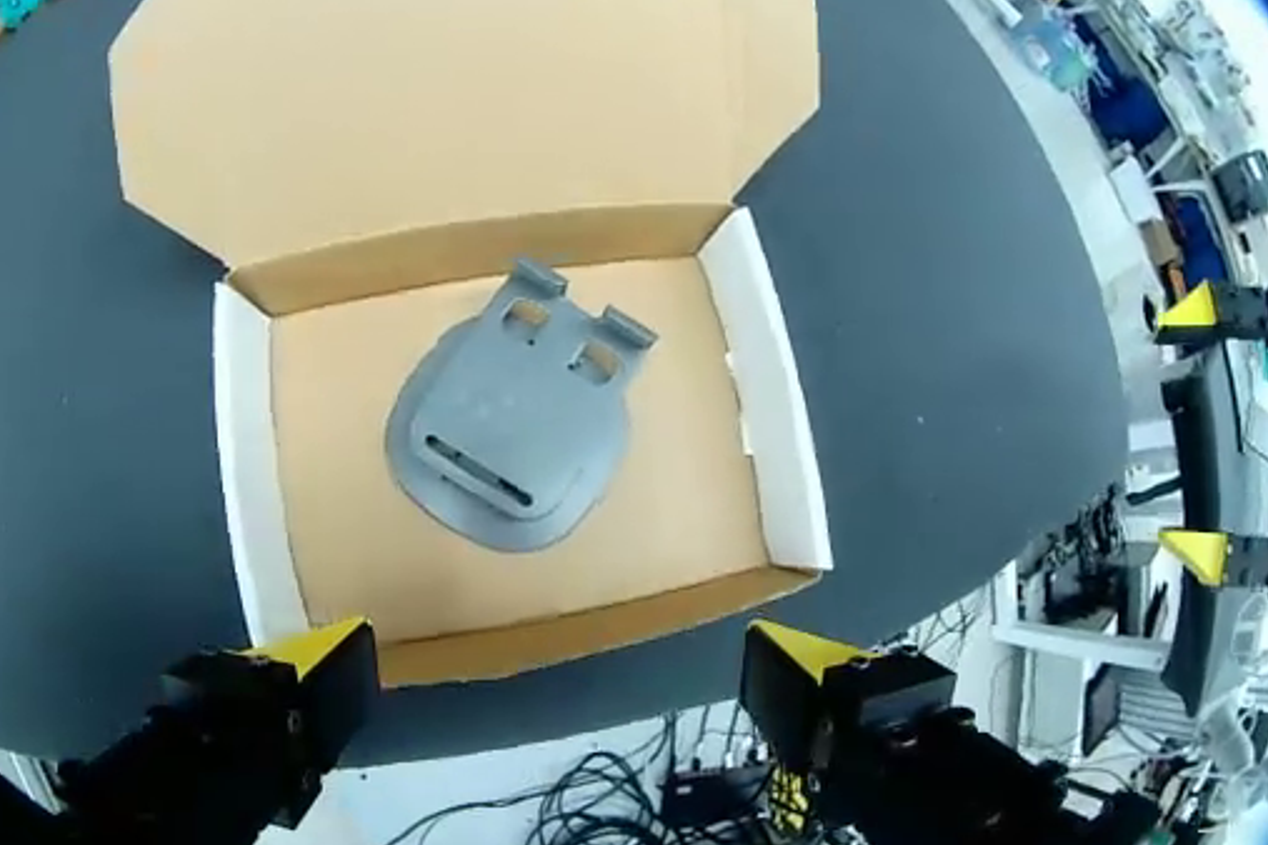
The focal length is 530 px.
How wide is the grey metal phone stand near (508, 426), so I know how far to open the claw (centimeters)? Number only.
8.3
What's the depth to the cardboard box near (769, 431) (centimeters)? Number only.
18.5
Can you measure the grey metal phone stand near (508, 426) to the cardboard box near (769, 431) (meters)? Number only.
0.095
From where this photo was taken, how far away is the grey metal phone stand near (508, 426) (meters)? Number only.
0.179
